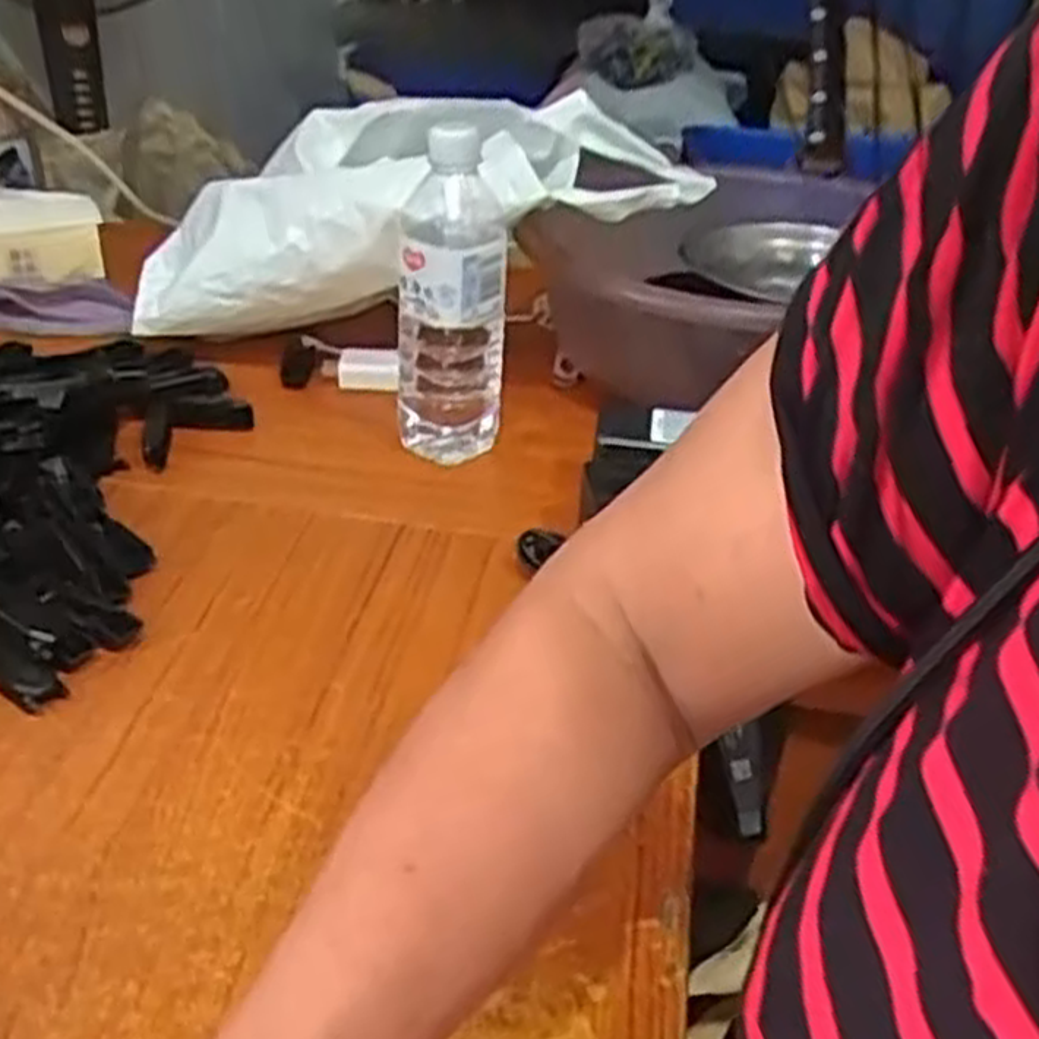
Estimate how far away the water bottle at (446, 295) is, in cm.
72.4
